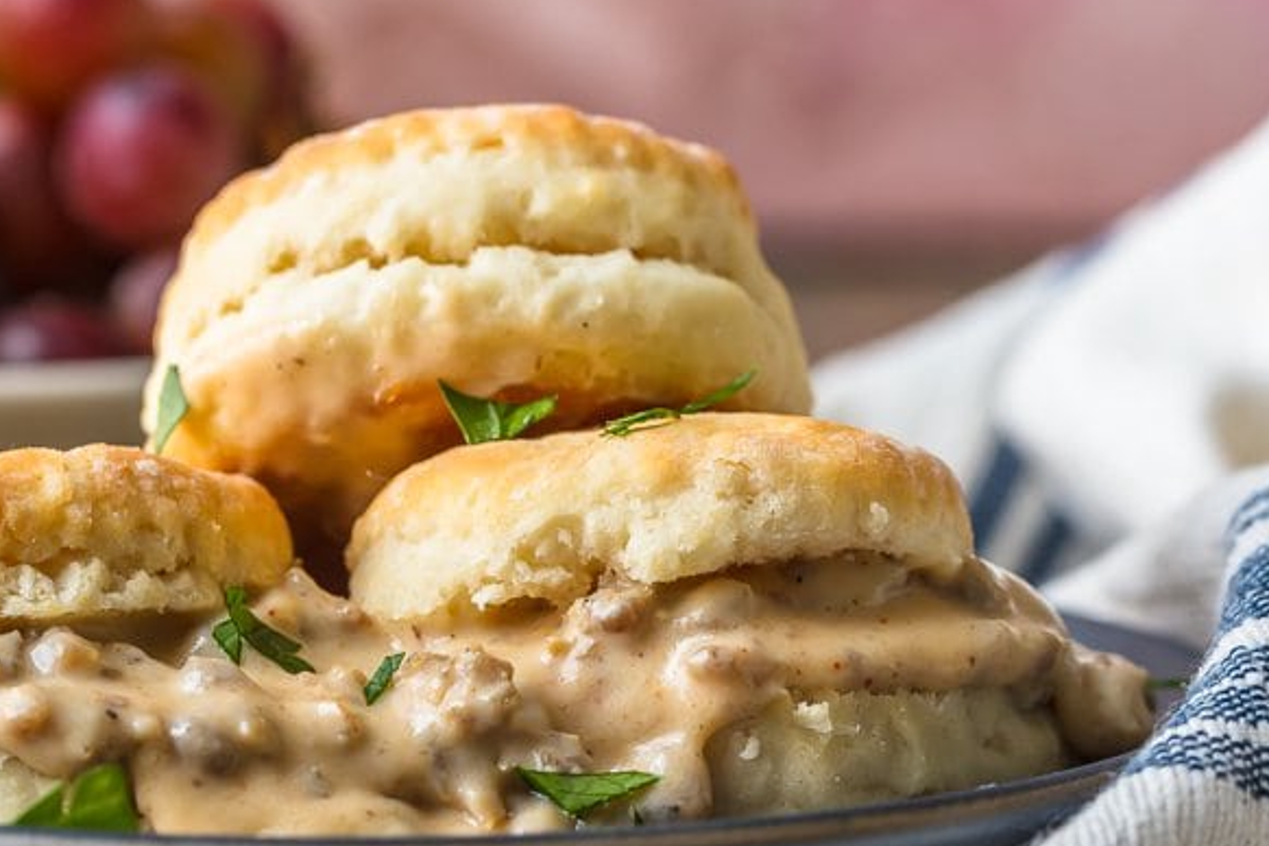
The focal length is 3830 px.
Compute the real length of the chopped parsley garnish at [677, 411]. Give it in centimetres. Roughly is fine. Around 2 cm, longest side.
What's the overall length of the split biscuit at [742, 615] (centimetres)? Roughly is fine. Approximately 8 cm.
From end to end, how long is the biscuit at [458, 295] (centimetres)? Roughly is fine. Maybe 7 cm.
